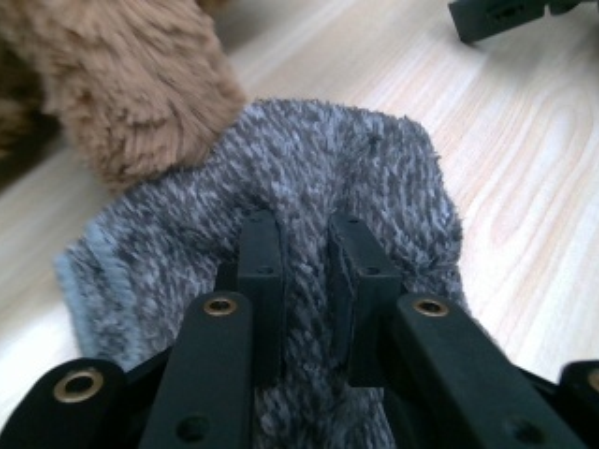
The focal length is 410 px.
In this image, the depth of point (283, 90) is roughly 7.7 inches.
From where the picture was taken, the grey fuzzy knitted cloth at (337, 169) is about 5.2 inches away.
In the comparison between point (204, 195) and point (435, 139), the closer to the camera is point (204, 195).
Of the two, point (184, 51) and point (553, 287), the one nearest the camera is point (184, 51).
